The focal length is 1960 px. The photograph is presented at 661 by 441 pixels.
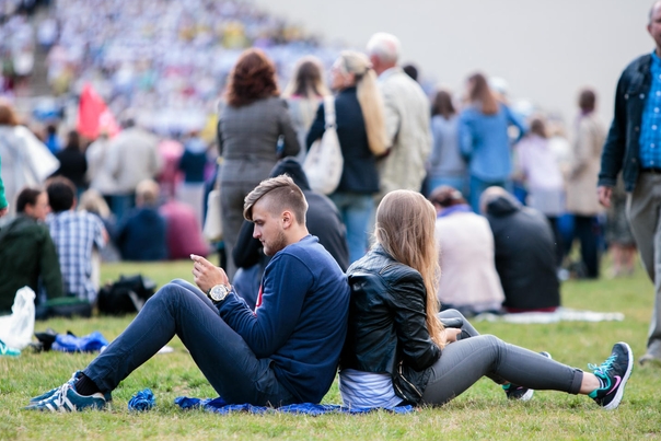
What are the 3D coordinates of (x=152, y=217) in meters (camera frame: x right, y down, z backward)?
(-2.58, -0.05, -28.35)

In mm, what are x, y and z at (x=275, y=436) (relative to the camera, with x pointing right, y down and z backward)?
(-228, 890, -8074)

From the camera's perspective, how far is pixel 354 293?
29.8 feet

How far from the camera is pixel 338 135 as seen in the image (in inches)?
649

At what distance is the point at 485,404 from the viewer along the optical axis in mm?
9991

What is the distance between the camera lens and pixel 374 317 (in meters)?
8.92

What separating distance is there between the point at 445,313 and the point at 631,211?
145 inches

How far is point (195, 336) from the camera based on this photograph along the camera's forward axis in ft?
28.8

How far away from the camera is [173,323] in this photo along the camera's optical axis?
29.1 ft

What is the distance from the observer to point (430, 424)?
8.69 meters

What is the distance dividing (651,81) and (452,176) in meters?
9.82

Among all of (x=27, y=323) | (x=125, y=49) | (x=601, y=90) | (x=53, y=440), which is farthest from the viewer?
(x=125, y=49)

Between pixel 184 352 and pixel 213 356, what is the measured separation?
4.39 m

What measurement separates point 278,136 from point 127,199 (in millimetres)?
16688

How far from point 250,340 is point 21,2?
65.3 meters

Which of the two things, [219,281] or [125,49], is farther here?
[125,49]

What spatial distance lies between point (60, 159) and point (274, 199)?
793 inches

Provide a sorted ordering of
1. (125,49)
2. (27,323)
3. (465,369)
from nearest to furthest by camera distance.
(465,369) → (27,323) → (125,49)

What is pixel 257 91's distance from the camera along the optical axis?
15542mm

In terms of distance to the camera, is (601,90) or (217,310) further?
(601,90)

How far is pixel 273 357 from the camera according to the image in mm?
8950

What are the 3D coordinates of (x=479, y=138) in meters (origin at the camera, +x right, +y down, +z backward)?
(1.70, -0.94, -22.29)
